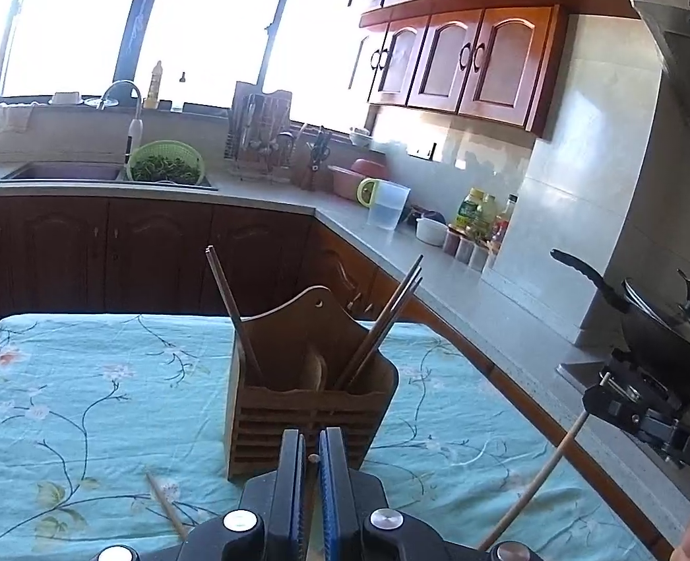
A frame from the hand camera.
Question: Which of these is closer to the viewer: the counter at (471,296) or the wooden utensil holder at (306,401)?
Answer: The wooden utensil holder.

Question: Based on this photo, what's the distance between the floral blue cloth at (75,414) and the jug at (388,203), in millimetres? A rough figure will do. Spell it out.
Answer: One thousand two hundred eighty-five millimetres.

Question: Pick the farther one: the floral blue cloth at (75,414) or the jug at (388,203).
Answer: The jug.

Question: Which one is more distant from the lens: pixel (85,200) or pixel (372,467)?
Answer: Pixel (85,200).

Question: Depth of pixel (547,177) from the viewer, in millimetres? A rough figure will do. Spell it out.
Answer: One thousand seven millimetres.

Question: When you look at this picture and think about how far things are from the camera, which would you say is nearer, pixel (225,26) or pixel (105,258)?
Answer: Pixel (105,258).

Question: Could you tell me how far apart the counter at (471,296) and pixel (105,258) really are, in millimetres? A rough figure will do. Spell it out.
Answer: One thousand fifty-four millimetres.

